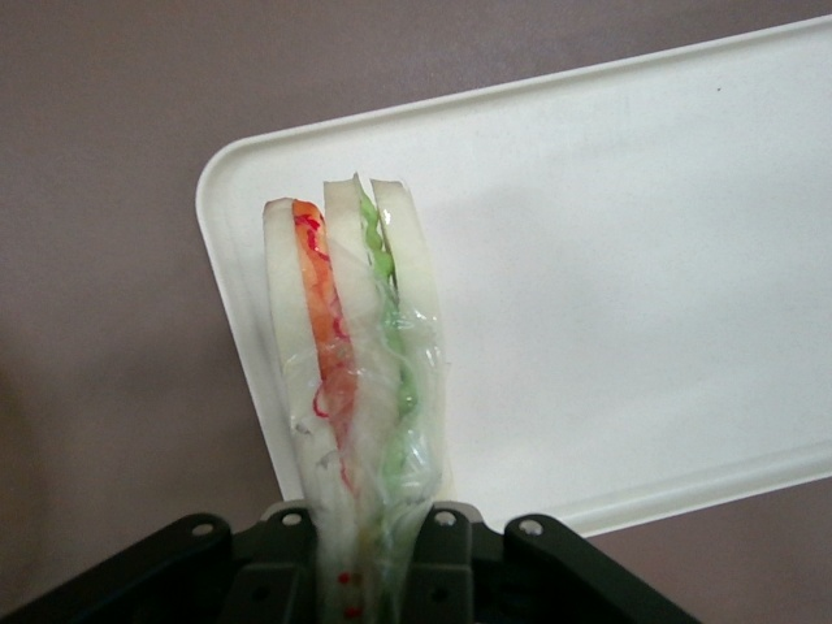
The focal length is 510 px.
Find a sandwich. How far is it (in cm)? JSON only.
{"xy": [358, 352], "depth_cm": 13.1}
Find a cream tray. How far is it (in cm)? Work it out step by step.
Pixel: (624, 248)
Endpoints: (507, 85), (601, 532)
Apparent span = √((601 - 507)² + (532 - 85)²) = 457 px
Real span ≈ 27.3 cm
Depth = focal length × real span / apparent span = 510 × 27.3 / 457 = 30.5 cm
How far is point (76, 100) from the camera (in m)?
0.250
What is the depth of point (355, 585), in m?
0.108
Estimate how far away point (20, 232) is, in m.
0.261
